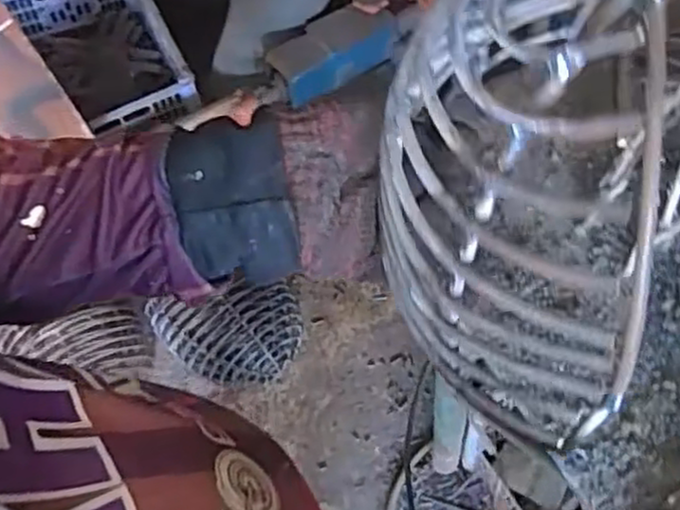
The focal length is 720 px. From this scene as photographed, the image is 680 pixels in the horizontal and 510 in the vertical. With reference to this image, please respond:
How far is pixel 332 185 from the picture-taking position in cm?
35.6

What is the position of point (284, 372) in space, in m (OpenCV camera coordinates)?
(-0.102, 0.226, 1.431)

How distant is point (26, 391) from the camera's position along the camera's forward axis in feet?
0.995

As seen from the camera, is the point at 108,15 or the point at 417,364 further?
the point at 108,15

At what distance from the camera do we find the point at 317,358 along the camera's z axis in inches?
57.24

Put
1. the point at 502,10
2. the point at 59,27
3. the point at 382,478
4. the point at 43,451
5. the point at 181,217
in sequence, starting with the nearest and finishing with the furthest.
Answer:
the point at 502,10 < the point at 43,451 < the point at 181,217 < the point at 382,478 < the point at 59,27

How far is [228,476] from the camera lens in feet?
1.151

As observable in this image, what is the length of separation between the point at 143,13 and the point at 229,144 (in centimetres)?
152.4

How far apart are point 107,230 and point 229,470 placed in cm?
12.6

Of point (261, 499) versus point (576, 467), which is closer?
point (261, 499)

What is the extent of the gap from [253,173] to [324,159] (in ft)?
0.115

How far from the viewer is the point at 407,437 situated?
52.65 inches

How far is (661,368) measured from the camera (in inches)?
18.11

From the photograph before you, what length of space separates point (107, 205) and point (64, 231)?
0.073ft

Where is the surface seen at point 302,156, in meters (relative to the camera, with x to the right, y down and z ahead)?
(-0.017, -0.047, 0.351)

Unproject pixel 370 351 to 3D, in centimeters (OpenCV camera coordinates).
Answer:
(6.4, 19.1, 144.1)

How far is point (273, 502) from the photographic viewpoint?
36.2 cm

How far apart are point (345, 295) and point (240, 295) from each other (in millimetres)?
235

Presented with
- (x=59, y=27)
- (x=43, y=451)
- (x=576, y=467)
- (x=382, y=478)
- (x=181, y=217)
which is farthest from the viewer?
(x=59, y=27)

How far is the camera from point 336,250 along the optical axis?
1.181ft

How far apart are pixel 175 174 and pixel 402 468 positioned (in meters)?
1.077

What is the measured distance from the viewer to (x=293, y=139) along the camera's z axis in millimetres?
351

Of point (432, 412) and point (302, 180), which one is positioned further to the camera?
point (432, 412)
